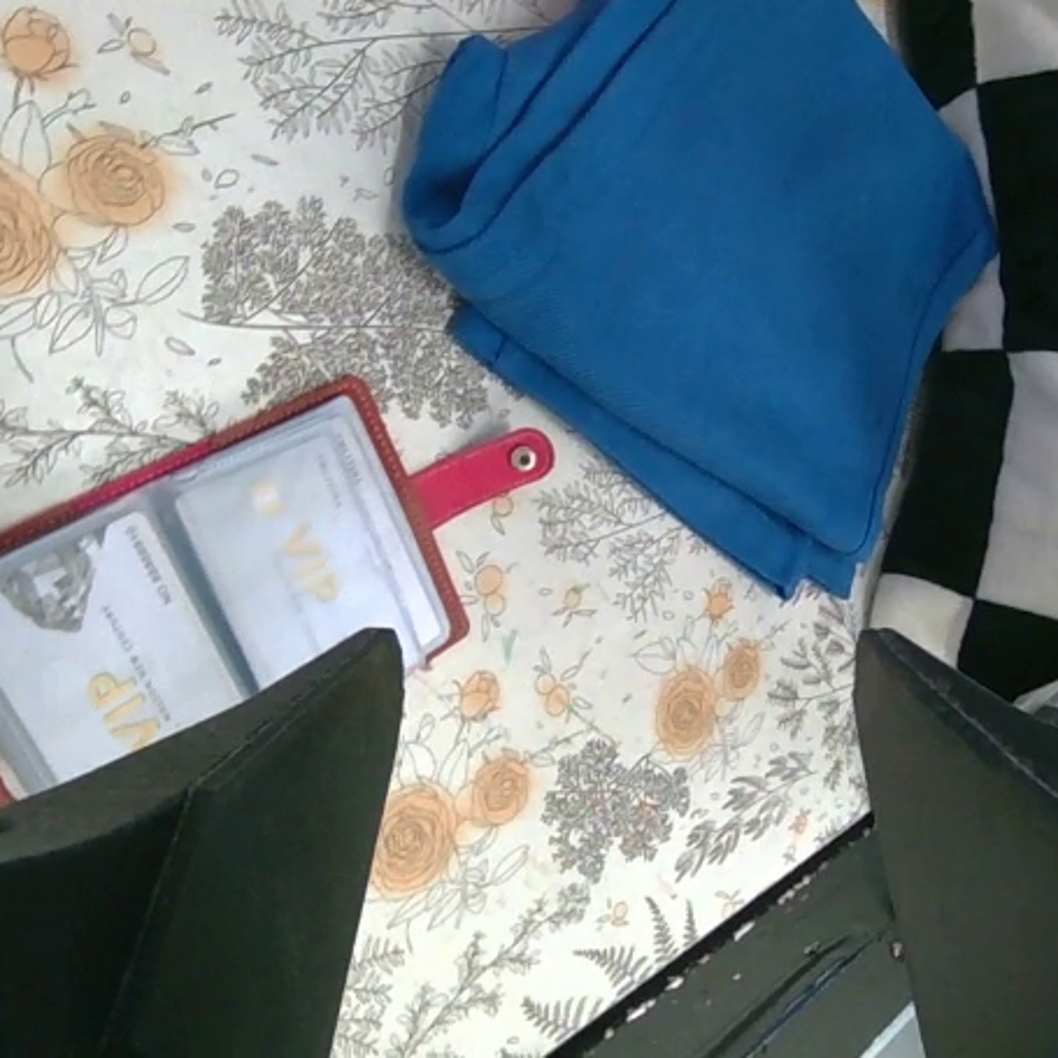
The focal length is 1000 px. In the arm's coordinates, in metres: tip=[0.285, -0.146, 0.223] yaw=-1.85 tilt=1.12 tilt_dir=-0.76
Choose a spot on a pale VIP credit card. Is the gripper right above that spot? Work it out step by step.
Pale VIP credit card: at (84, 626)
Going straight down, the gripper lands at: (167, 596)
Offset right in the image ≈ -0.023 m
Offset up in the image ≈ -0.009 m
Image right, in the arm's axes = (cos(yaw), sin(yaw)) = (cos(-1.85), sin(-1.85)) = (-0.276, -0.961)
Image up, in the arm's axes = (-sin(yaw), cos(yaw)) = (0.961, -0.276)
Move = offset right · image right + offset up · image up = -0.023 · (-0.276, -0.961) + (-0.009) · (0.961, -0.276) = (-0.002, 0.025) m
Target = tip + move = (0.285, -0.146) + (-0.002, 0.025) = (0.283, -0.121) m
Distance to move = √((-0.002)² + 0.025²) = 0.025 m
Lined up (within 0.02 m)? 0.025 ≥ 0.02, so no
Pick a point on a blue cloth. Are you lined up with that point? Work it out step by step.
Blue cloth: at (694, 198)
Going straight down, the gripper lands at: (167, 596)
Offset right in the image ≈ 0.197 m
Offset up in the image ≈ 0.162 m
Image right, in the arm's axes = (cos(yaw), sin(yaw)) = (cos(-1.85), sin(-1.85)) = (-0.276, -0.961)
Image up, in the arm's axes = (-sin(yaw), cos(yaw)) = (0.961, -0.276)
Move = offset right · image right + offset up · image up = 0.197 · (-0.276, -0.961) + 0.162 · (0.961, -0.276) = (0.101, -0.234) m
Target = tip + move = (0.285, -0.146) + (0.101, -0.234) = (0.386, -0.380) m
Distance to move = √(0.101² + (-0.234)²) = 0.255 m
Lined up (within 0.02 m)? 0.255 ≥ 0.02, so no
